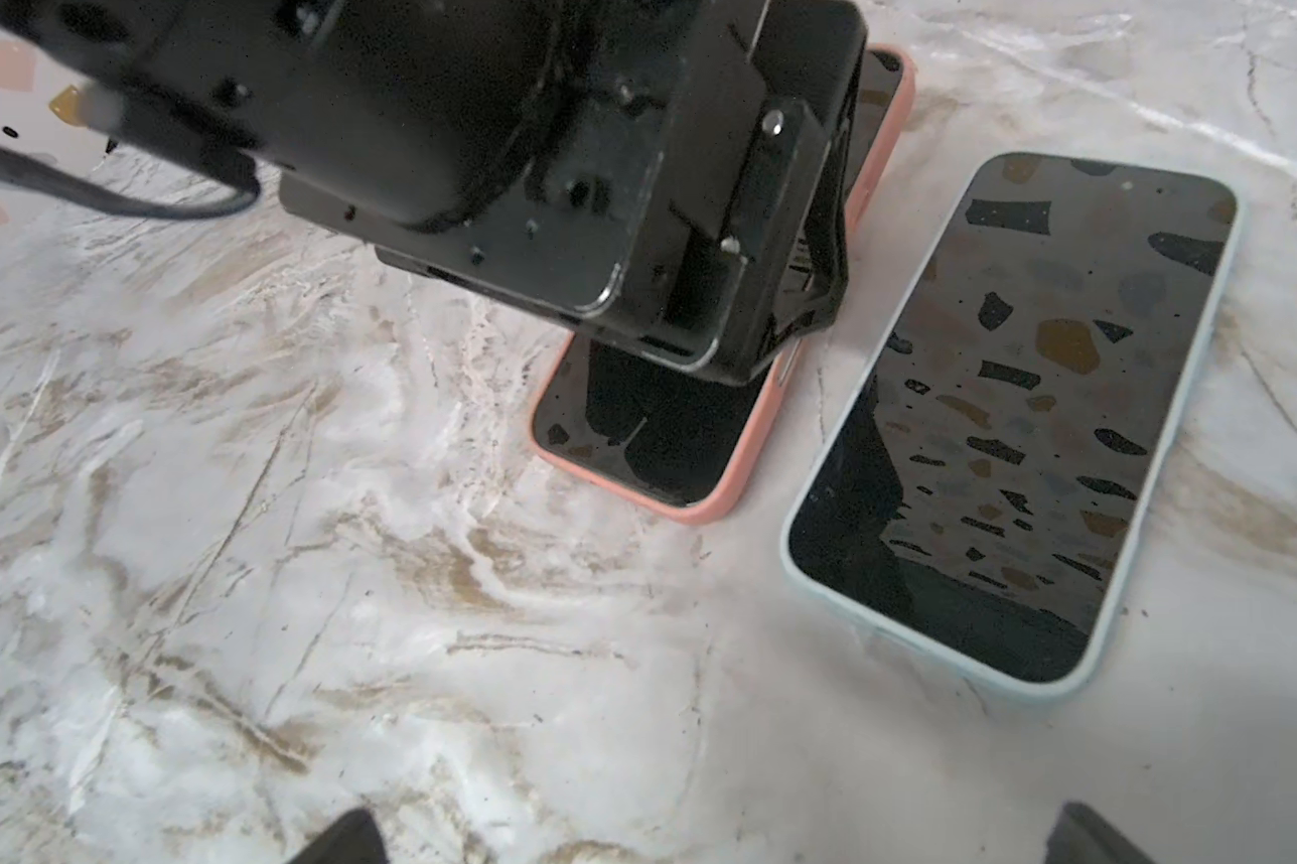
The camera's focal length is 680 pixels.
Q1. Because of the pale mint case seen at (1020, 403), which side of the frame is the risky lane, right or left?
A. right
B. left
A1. A

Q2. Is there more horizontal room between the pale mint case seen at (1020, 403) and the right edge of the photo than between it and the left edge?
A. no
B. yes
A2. A

